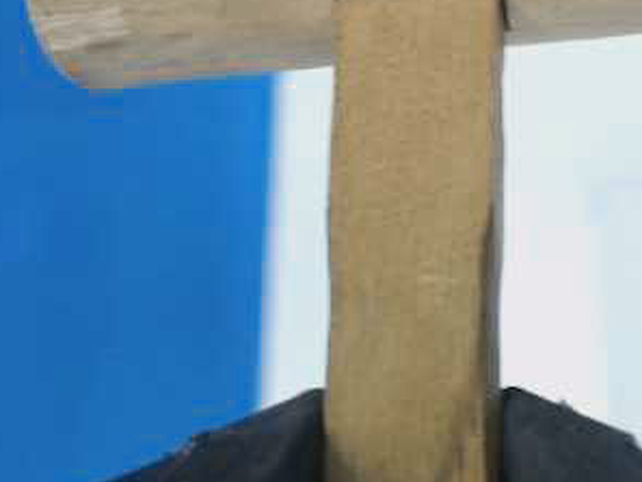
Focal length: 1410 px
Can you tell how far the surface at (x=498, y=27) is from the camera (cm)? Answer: roughly 15.1 centimeters
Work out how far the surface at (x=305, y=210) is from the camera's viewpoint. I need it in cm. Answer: roughly 37.1 centimeters
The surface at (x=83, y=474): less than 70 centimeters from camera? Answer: yes
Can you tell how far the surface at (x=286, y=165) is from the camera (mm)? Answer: roughly 382 millimeters
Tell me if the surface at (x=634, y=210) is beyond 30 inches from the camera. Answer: no
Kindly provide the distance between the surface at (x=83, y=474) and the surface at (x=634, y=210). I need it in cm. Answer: roughly 15.1 centimeters
